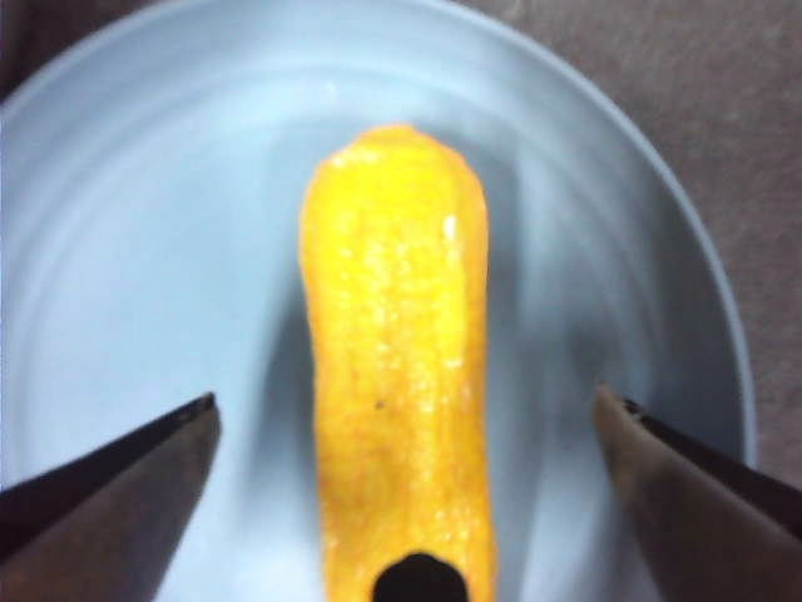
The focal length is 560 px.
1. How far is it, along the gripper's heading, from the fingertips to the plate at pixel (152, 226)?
36 millimetres in the pointing direction.
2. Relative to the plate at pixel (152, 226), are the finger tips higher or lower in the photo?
In the photo, the finger tips appear lower than the plate at pixel (152, 226).
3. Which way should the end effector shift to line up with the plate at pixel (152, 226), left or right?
Left, I think.
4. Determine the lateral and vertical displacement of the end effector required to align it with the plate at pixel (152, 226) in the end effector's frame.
You'd move 70 millimetres left and 35 millimetres up.
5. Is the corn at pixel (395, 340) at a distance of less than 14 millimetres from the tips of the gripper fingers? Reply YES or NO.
NO
